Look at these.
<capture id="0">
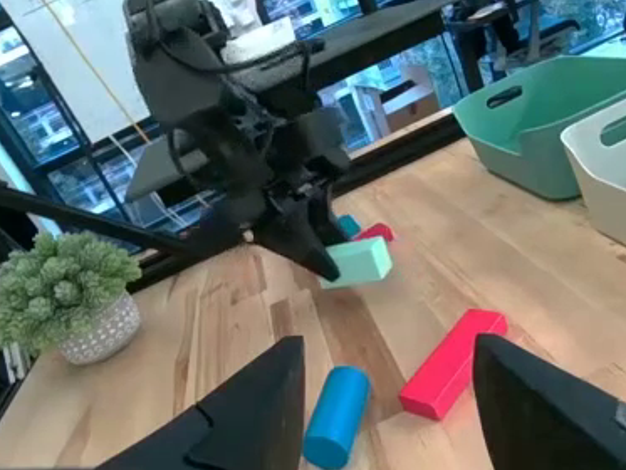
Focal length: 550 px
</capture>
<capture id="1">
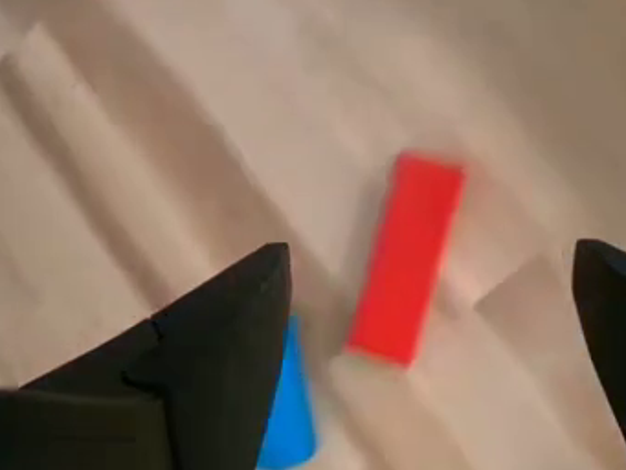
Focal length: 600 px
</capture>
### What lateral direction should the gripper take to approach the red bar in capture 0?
right

